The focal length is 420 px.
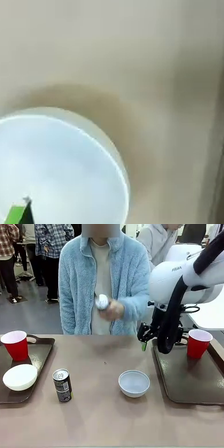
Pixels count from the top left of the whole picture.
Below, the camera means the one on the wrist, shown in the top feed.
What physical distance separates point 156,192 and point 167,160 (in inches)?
1.18

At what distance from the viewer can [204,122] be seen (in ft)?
0.92

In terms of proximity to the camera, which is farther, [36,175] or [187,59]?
[36,175]

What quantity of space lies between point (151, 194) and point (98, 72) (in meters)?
0.10

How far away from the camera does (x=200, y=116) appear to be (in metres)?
0.28

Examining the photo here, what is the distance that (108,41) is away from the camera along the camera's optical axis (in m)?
0.27

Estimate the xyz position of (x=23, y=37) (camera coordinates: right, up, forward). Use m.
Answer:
(-0.062, 0.051, 0.282)

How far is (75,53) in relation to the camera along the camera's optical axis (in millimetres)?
279

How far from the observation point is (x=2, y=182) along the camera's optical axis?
1.013 feet

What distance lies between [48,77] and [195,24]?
0.355 ft

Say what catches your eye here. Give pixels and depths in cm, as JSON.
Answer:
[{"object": "bowl", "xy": [47, 182], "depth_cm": 32.8}]

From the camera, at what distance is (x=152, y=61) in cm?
27.0

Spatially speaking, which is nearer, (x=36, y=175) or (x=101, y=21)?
(x=101, y=21)

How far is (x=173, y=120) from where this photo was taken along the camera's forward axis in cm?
28.4

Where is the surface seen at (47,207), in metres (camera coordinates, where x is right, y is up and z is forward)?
(-0.054, -0.078, 0.336)

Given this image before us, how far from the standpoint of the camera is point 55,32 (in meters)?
0.28

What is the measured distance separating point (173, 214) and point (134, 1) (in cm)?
16.4
